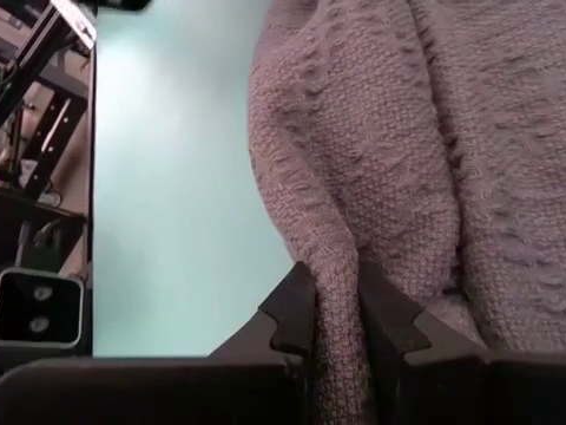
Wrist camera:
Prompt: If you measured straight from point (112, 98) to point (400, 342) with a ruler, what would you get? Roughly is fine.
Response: 0.32 meters

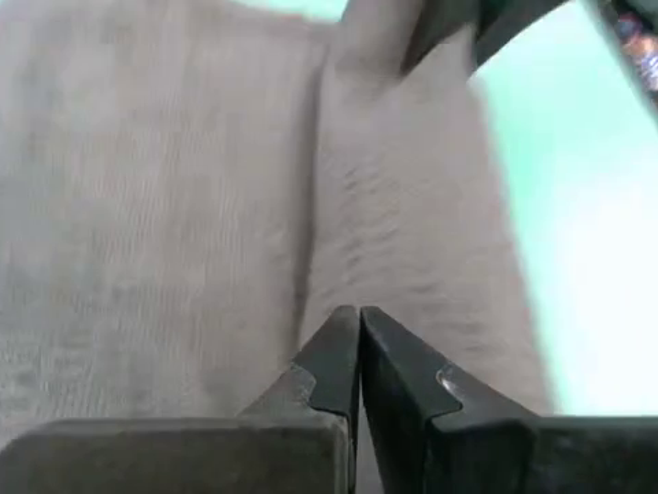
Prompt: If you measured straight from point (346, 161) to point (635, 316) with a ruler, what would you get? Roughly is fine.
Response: 0.15 meters

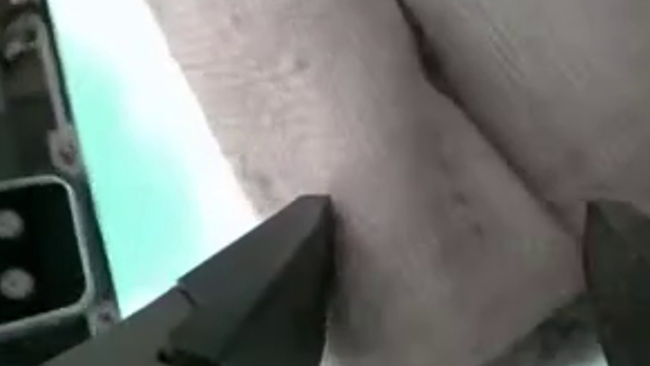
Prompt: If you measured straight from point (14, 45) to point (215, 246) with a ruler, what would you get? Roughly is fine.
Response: 0.12 meters

